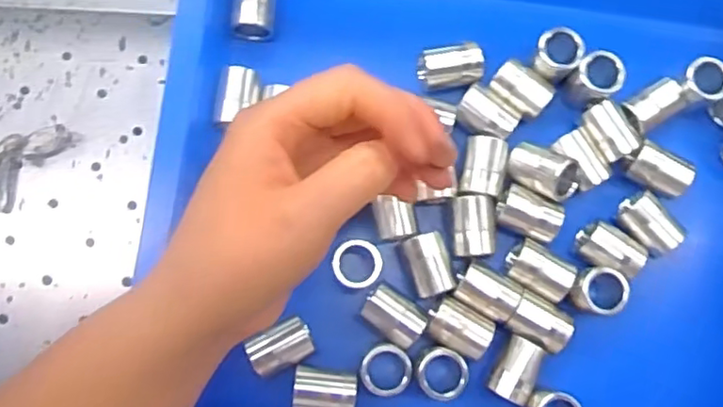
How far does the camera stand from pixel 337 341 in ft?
1.06

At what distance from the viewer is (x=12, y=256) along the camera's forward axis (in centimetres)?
32.0

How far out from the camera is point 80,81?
33.4cm

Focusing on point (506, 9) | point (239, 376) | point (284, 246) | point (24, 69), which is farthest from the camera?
point (506, 9)

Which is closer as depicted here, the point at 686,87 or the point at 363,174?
the point at 363,174

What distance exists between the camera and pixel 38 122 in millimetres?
327

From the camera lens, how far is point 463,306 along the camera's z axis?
31.0 centimetres

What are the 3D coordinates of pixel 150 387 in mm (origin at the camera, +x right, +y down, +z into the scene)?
(-77, 67, 230)

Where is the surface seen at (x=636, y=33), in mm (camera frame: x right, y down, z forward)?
(171, -106, 392)

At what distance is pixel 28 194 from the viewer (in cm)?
32.7

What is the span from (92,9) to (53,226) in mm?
118

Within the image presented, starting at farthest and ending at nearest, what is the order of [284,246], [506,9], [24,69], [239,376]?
1. [506,9]
2. [24,69]
3. [239,376]
4. [284,246]

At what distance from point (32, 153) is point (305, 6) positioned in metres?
0.17

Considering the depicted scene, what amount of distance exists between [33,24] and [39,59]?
19mm

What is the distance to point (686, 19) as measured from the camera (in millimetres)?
381

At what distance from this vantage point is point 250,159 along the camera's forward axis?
0.21 metres

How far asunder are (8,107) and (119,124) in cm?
5.7

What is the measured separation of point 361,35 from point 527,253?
165mm

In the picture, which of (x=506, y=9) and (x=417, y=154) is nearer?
(x=417, y=154)

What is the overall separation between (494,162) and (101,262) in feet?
0.69

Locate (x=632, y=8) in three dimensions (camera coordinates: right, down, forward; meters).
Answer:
(0.167, -0.120, 0.388)

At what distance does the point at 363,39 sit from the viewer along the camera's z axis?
1.255 feet

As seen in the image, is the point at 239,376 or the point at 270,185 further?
the point at 239,376
